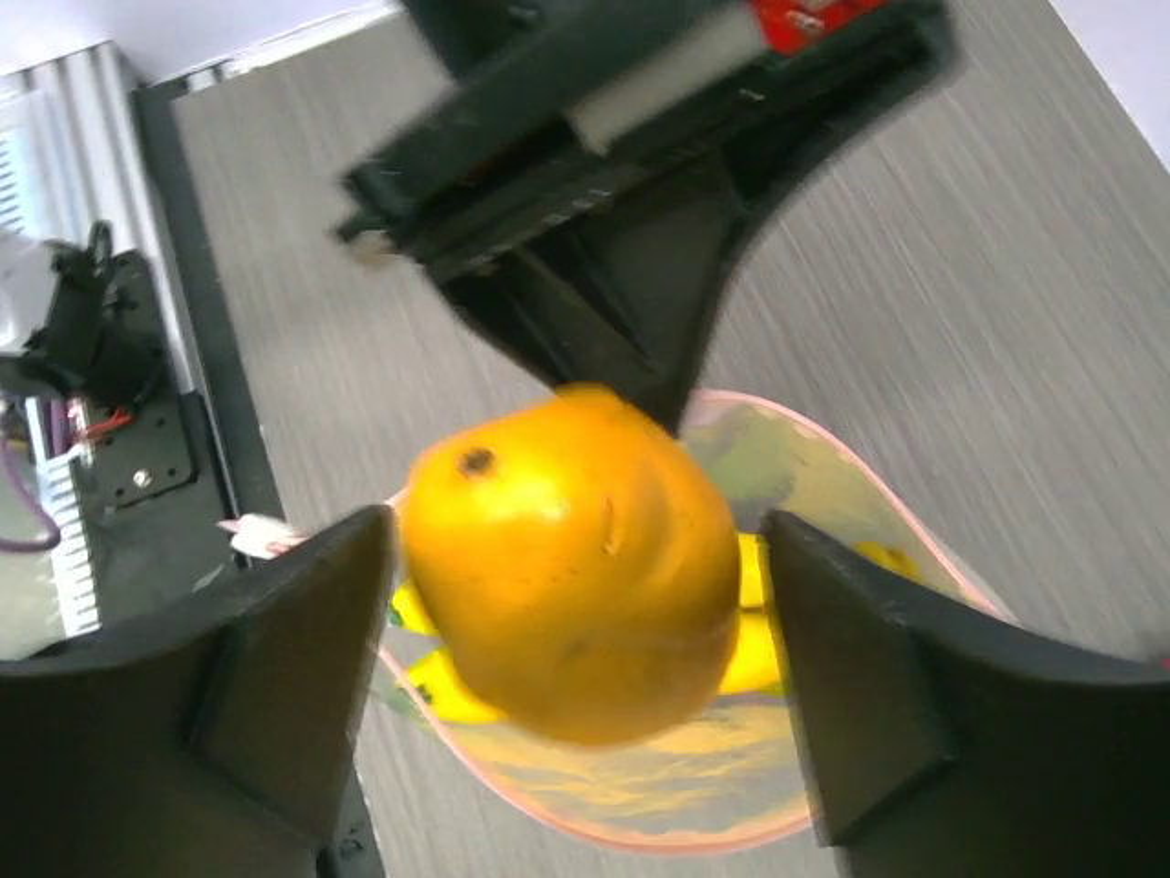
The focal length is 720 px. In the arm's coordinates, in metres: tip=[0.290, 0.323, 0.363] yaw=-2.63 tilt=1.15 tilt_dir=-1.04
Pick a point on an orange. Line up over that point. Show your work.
Orange: pixel (565, 586)
Spot straight below the gripper: (574, 524)
Offset right in the image ≈ -0.001 m
Offset up in the image ≈ -0.014 m
Image right, in the arm's axes = (cos(yaw), sin(yaw)) = (cos(-2.63), sin(-2.63)) = (-0.872, -0.490)
Image up, in the arm's axes = (-sin(yaw), cos(yaw)) = (0.490, -0.872)
Move = offset right × image right + offset up × image up = -0.001 × (-0.872, -0.490) + (-0.014) × (0.490, -0.872) = (-0.006, 0.013) m
Target = tip + move = (0.290, 0.323) + (-0.006, 0.013) = (0.284, 0.336) m
Distance to move = √((-0.006)² + 0.013²) = 0.014 m
Lined up before moving (within 0.02 m)? 0.014 < 0.02, so yes
